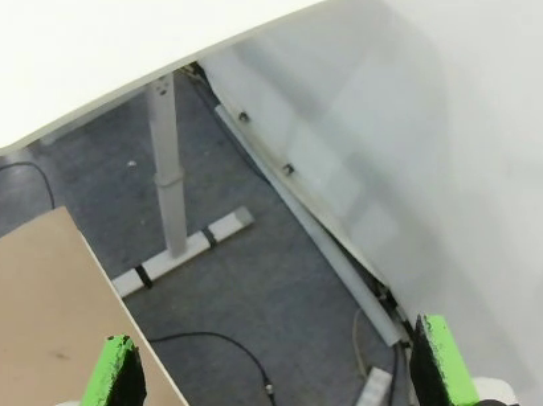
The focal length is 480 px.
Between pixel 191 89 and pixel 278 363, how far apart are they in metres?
0.97

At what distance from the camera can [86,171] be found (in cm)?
144.7

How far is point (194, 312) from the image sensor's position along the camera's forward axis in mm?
1219

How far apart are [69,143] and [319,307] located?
96.1cm

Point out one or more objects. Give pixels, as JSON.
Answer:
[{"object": "white wall", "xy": [490, 97]}]

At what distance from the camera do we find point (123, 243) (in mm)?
1335

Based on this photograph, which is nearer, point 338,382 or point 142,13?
point 142,13

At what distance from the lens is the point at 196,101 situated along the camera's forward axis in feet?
5.26

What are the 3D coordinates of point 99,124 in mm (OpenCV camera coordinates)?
(-580, -271, 1552)

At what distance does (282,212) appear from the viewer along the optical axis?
1429mm

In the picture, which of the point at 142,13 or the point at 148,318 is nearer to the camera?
the point at 142,13

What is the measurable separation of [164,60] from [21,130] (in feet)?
0.59

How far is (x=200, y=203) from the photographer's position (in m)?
1.40

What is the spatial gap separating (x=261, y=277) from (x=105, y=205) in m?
0.52

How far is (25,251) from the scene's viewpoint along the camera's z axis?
1.337 feet

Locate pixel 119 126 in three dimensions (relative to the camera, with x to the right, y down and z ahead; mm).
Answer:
(-511, -265, 1564)

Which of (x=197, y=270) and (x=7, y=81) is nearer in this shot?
(x=7, y=81)

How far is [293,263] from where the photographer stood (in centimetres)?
134.8
